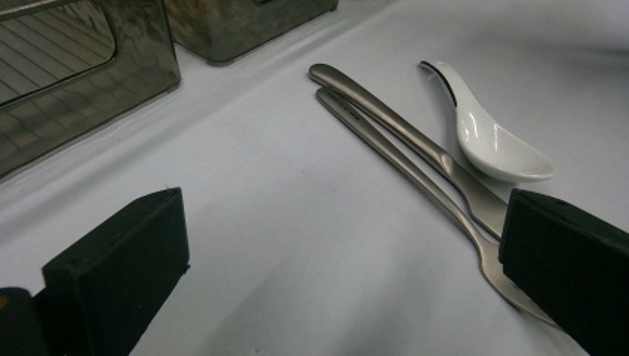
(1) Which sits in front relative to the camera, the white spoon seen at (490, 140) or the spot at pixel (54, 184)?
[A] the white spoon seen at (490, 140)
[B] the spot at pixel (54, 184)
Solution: B
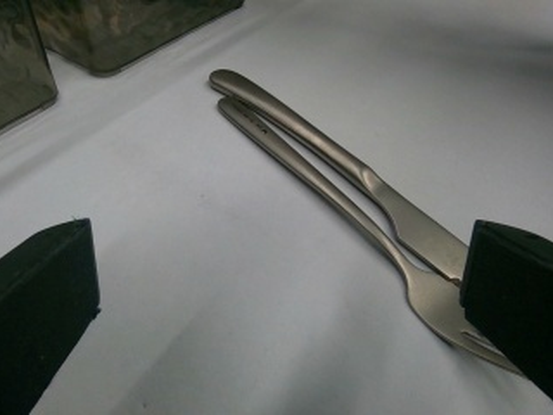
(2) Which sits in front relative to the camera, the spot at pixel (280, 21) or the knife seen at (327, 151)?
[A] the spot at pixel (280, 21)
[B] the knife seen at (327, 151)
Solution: B
